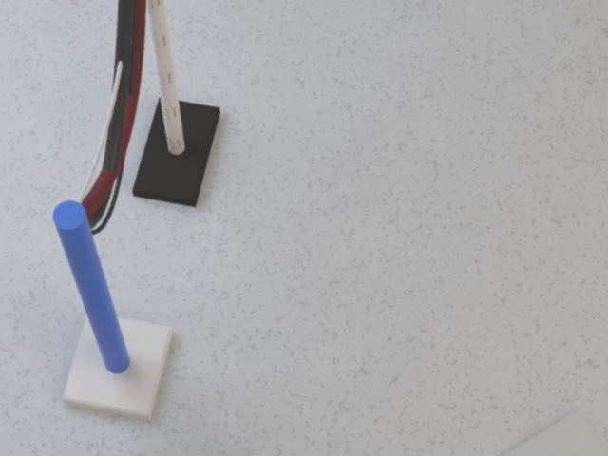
Operator: How far does pixel (409, 258) lie from the point of view of this shot?
[A] 119.3 cm
[B] 69.0 cm
[C] 206.2 cm
[D] 39.9 cm
Robot: [A]
Operator: Camera-to-pixel (69, 388) range?
[A] 41.6 cm
[B] 183.1 cm
[C] 111.8 cm
[D] 68.2 cm
Robot: [C]
Operator: Taking 240 cm as the threshold, is pixel (195, 163) beyond it from the camera?
[A] No
[B] Yes
Robot: [A]
Operator: Tell me if pixel (567, 81) is beyond 64 cm from the camera.
[A] No
[B] Yes
Robot: [B]
Operator: Estimate the camera's range to pixel (183, 56).
[A] 238.7 cm
[B] 128.7 cm
[C] 69.4 cm
Robot: [B]
Operator: What is the direct line distance between pixel (183, 56) and pixel (153, 258)?
[A] 22.2 cm
[B] 35.1 cm
[C] 14.1 cm
[D] 8.9 cm
Robot: [A]
Operator: What depth does the camera see pixel (107, 384) at?
[A] 78.0 cm
[B] 112.0 cm
Robot: [B]
Operator: depth of pixel (153, 258)
[A] 13.9 cm
[B] 118.9 cm
[C] 58.1 cm
[D] 28.4 cm
Robot: [B]
